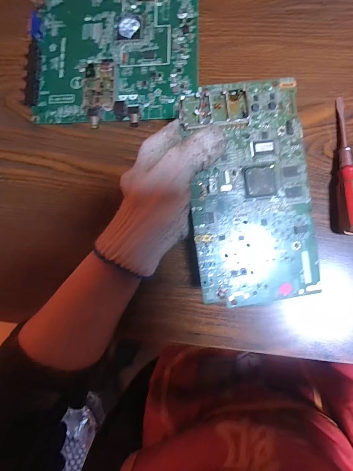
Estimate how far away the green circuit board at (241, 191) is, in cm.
21.7
